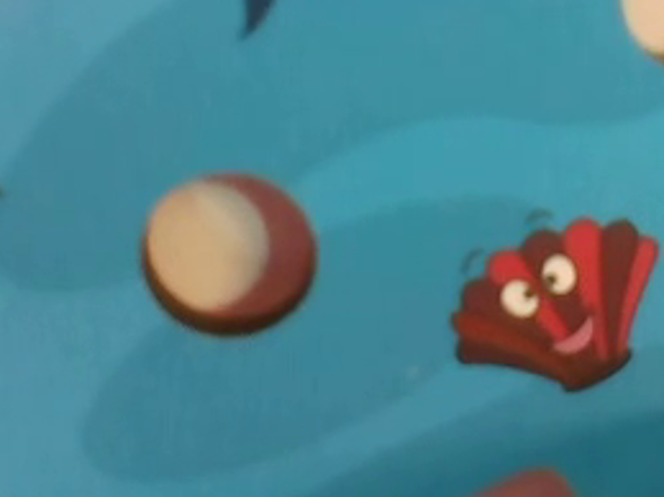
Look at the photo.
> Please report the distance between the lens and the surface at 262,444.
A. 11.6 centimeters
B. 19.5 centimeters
A.
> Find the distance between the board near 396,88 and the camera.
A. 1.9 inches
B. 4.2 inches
B.
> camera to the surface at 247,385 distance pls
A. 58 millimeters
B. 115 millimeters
B.
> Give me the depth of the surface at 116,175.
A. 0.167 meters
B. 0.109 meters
B.
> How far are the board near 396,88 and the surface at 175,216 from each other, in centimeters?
1.9 centimeters
